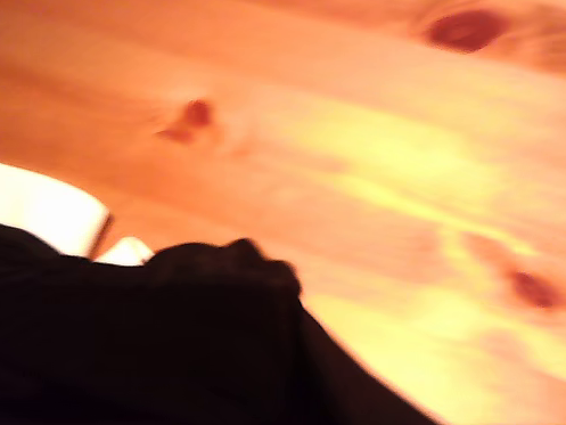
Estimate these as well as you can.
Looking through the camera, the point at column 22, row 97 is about 26.9cm away.
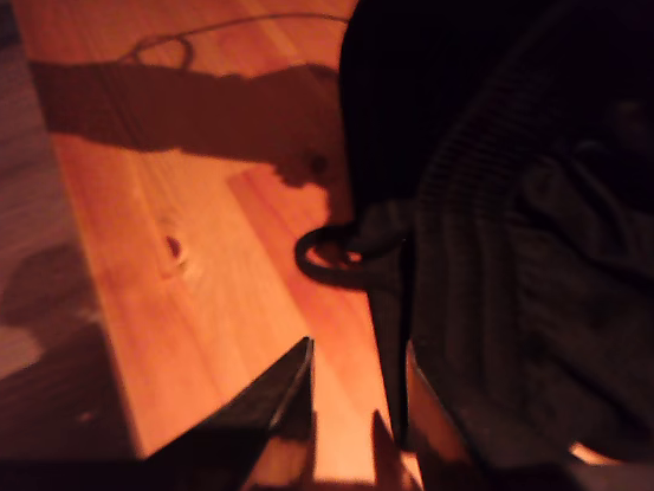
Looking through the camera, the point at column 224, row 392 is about 26.0cm away.
